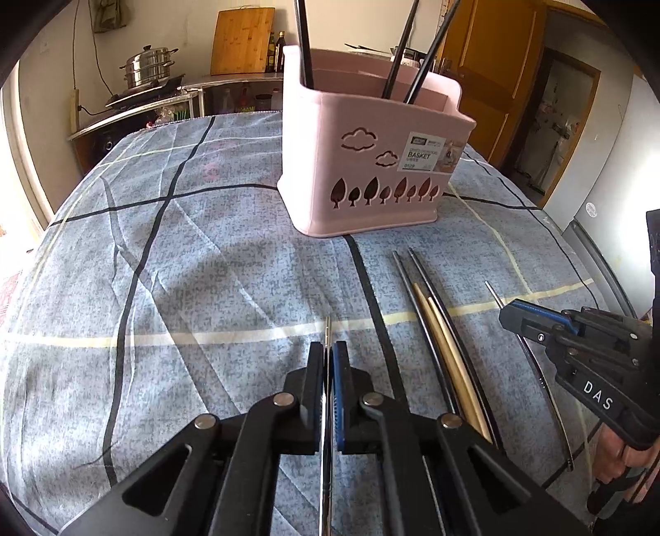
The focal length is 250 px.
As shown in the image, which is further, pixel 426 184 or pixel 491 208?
pixel 491 208

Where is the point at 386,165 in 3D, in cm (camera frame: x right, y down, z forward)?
(4.4, -8.5, 16.6)

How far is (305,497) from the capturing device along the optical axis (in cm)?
8.6

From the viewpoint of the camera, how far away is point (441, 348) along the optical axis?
14.2 cm

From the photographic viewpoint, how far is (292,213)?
201 mm

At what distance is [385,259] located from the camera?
183 mm

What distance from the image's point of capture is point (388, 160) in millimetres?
161

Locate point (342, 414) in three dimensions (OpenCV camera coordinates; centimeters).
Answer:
(0.5, 4.2, 7.4)

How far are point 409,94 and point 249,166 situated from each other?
18.0 cm

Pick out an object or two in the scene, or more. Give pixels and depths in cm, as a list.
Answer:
- pink basket [371, 173]: 16.7 cm

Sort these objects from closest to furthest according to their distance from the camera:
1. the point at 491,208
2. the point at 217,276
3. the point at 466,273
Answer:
the point at 217,276 → the point at 466,273 → the point at 491,208

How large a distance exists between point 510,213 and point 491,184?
0.081 metres

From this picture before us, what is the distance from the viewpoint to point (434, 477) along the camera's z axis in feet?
0.180

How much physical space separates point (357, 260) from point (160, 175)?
9.59 inches

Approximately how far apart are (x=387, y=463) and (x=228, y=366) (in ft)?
0.316

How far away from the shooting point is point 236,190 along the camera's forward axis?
8.52 inches

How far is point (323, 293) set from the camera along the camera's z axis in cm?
15.8

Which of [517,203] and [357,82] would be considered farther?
[517,203]
